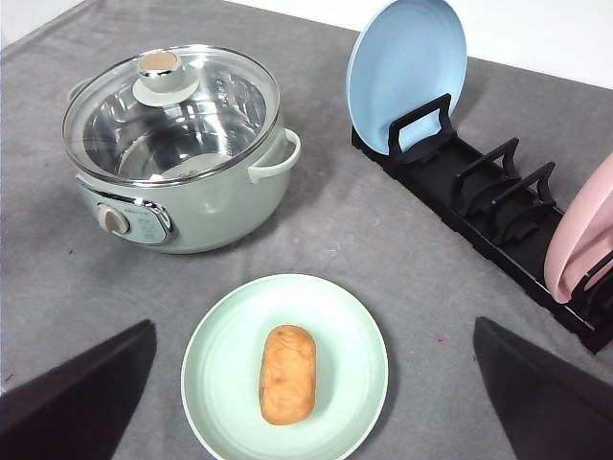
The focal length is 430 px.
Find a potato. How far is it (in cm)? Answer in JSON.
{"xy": [288, 358], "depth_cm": 40.2}
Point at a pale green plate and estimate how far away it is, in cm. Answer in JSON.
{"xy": [220, 373], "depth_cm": 43.7}
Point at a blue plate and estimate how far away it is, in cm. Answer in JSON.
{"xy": [407, 59], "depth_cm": 57.4}
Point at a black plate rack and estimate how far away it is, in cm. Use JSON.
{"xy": [480, 196], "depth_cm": 55.0}
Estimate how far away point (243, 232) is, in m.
0.512
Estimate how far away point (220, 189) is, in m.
0.446
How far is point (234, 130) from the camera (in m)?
0.587
